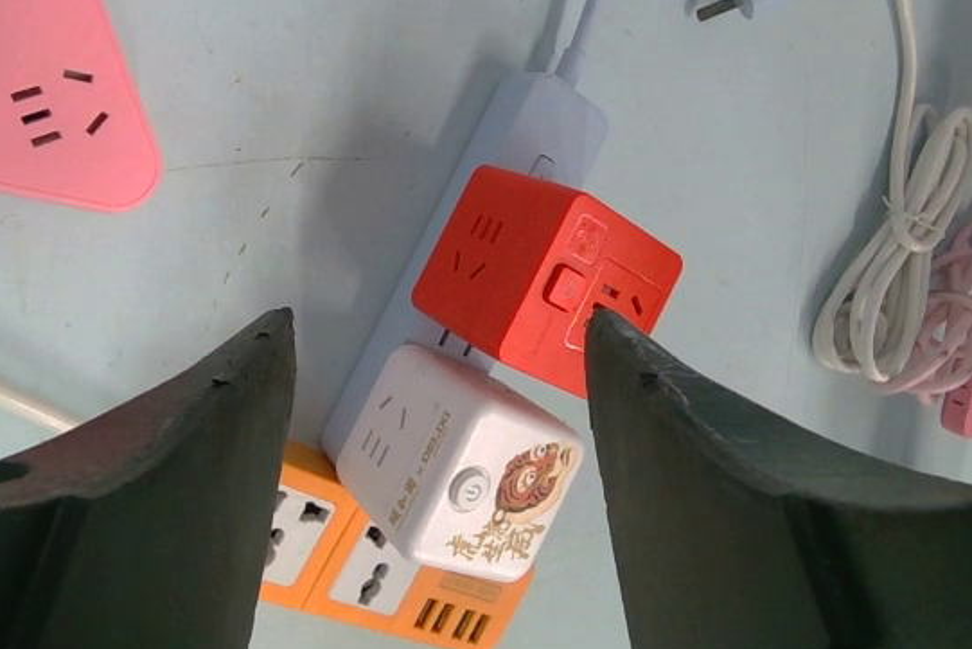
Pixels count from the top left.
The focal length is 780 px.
Question: fingertips past the red cube socket at pixel column 545, row 257 after moving the gripper 3 cm forward?
Answer: no

Question: Distance check: which is closer to the gripper's fingertips, the white socket block at pixel column 455, row 461 or the white power strip at pixel column 539, row 135?
Answer: white socket block

Question: If only the red cube socket at pixel column 545, row 257 can move, must it move right to line up with the gripper?
Answer: no

Question: On screen, must the white socket block at pixel column 455, row 461 move down or up to reach the red cube socket at pixel column 545, row 257?
Answer: up

